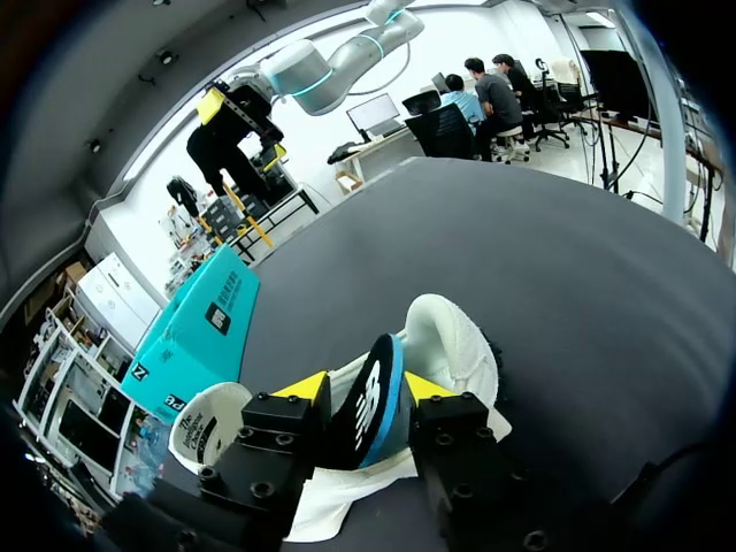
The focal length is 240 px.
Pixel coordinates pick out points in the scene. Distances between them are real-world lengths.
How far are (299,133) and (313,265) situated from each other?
275.8cm

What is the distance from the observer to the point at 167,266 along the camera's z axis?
267.4cm

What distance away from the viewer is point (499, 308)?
218mm

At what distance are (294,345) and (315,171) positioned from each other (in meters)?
2.912

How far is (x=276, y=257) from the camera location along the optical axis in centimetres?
76.4

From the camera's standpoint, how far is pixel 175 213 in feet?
8.274

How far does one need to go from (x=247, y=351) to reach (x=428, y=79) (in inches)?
147.55

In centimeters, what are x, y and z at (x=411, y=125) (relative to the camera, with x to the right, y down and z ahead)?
(34.1, -117.8, 154.4)

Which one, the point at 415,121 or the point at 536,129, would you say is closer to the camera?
the point at 415,121

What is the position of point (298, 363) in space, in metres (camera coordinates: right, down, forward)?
(-0.094, 0.114, 0.316)

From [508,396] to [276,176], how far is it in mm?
2736

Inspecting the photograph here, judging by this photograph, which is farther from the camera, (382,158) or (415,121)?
(382,158)

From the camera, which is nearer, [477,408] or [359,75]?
[477,408]

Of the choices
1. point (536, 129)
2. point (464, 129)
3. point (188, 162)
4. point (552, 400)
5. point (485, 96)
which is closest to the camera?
point (552, 400)

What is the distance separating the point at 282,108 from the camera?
230.9 cm

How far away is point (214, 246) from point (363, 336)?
295.0 centimetres

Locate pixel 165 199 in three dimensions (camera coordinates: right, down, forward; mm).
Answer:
(-2810, -1150, 2382)

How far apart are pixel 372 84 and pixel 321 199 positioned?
174.2cm

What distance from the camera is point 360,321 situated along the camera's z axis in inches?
12.56

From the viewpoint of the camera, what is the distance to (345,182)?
2.602m

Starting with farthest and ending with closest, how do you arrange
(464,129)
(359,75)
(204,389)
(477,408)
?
1. (464,129)
2. (359,75)
3. (204,389)
4. (477,408)

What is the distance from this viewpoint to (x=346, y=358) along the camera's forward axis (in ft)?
0.922

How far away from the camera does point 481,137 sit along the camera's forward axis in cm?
200.8
